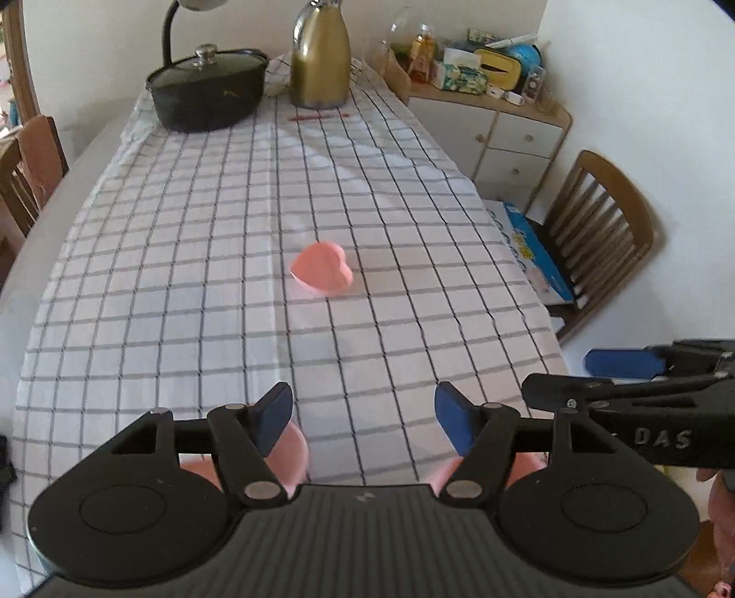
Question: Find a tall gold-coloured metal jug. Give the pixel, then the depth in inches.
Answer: (319, 65), 24 in

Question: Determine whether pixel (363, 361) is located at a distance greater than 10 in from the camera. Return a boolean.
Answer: true

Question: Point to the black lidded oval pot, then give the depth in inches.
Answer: (207, 92), 20 in

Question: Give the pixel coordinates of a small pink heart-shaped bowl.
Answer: (322, 272)

